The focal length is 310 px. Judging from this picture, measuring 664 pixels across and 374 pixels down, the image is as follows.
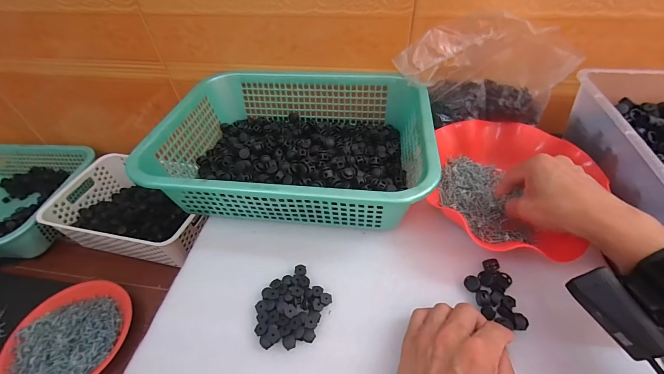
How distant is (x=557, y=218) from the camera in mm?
309

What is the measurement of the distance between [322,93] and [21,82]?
2.656ft

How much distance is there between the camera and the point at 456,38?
46.6 cm

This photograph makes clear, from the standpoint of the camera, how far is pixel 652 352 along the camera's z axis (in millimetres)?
233

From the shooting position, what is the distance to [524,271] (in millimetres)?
348

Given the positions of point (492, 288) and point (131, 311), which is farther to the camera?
point (131, 311)

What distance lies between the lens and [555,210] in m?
0.310

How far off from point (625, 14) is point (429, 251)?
42.4 cm

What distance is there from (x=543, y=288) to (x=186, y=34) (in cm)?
66.2

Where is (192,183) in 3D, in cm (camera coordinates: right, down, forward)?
(-16.0, -0.3, 35.0)

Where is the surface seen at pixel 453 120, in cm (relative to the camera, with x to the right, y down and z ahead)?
(18.8, -10.2, 47.2)

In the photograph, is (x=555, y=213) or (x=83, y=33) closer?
(x=555, y=213)

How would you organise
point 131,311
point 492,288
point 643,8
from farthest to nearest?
point 131,311 → point 643,8 → point 492,288

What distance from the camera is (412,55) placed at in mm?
485

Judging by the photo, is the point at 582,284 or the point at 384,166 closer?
the point at 582,284

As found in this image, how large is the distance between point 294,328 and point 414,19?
1.505 ft

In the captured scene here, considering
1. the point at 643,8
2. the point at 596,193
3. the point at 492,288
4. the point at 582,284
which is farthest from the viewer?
the point at 643,8

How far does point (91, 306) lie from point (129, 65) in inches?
19.07

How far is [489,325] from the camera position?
10.72 inches

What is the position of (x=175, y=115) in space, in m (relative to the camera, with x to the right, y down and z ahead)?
(-0.240, -0.110, 0.468)

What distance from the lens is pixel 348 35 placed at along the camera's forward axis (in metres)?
0.499

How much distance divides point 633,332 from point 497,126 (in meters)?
0.302

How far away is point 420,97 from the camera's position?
466mm
